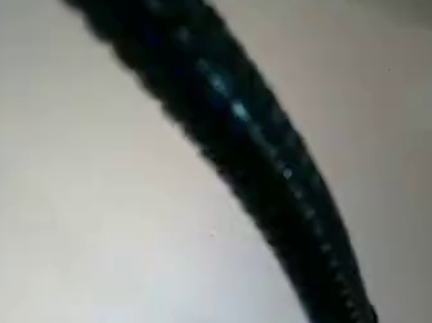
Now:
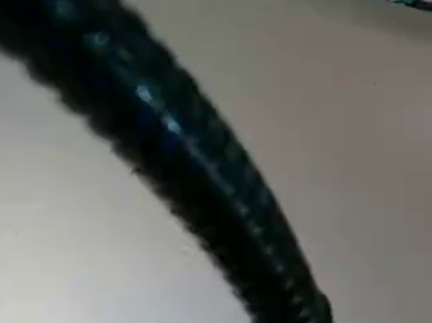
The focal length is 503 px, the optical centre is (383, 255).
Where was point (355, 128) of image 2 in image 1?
[372, 115]
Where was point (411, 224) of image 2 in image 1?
[429, 210]
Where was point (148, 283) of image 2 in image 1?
[177, 265]
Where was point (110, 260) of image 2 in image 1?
[139, 242]
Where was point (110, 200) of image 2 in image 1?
[135, 184]
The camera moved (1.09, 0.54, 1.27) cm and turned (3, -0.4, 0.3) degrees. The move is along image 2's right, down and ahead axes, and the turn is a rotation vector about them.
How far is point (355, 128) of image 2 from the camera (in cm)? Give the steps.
Match in image 1: (372, 115)
Lens distortion: small
With the camera's turn undone = (372, 115) rotated by (-3, 0.4, -0.3) degrees = (375, 143)
Disparity in x = 375 - 355 = 20 px
Pixels from centre = 375 - 383 = -8 px
Depth = (focal length * move right - pixels from centre * move ahead) / disparity = (503 * 1.09 - (-8) * 1.27) / 20 = (548.27 - (-10.16)) / 20 = 558.43 / 20 = 27.9 cm
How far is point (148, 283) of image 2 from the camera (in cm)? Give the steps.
Match in image 1: (177, 265)
Lens distortion: small
With the camera's turn undone = (177, 265) rotated by (-3, 0.4, -0.3) degrees = (181, 292)
Disparity in x = 181 - 148 = 33 px
Pixels from centre = 181 - 383 = -202 px
Depth = (focal length * move right - pixels from centre * move ahead) / disparity = (503 * 1.09 - (-202) * 1.27) / 33 = (548.27 - (-256.54)) / 33 = 804.81 / 33 = 24.4 cm
